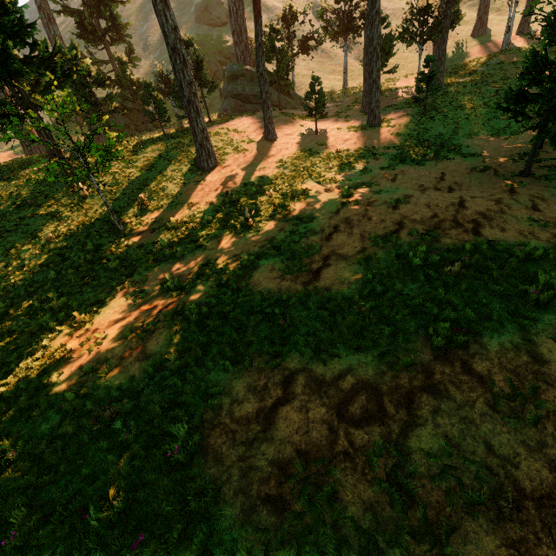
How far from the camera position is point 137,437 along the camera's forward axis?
16.7 ft

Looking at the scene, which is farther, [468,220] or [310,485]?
[468,220]

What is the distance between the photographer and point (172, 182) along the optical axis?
1551cm

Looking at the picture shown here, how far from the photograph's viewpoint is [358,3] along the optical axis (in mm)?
26750

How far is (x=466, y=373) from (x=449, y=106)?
23.7 m

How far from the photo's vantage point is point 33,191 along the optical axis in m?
16.0

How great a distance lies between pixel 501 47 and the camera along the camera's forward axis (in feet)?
85.3

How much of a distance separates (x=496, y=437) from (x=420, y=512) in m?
1.59

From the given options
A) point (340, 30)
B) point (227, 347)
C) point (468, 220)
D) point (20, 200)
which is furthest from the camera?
point (340, 30)

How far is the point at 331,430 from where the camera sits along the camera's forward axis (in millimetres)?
4508

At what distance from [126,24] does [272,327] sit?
117 feet

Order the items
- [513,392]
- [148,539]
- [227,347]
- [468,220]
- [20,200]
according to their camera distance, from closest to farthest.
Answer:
[148,539] → [513,392] → [227,347] → [468,220] → [20,200]

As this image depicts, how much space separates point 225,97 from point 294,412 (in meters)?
32.7

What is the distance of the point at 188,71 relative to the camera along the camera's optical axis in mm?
13969

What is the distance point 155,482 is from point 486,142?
72.5 feet

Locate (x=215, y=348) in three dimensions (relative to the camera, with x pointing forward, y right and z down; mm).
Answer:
(6293, -1426, 1603)

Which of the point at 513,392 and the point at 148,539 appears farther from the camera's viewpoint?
the point at 513,392

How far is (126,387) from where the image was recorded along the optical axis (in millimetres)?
6086

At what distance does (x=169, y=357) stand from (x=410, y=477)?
193 inches

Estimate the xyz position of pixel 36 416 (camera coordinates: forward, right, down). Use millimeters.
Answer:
(5941, -5171, 2961)

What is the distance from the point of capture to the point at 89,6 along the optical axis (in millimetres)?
26969

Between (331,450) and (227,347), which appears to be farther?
(227,347)

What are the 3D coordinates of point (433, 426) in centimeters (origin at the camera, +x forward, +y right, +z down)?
(426, 238, 228)
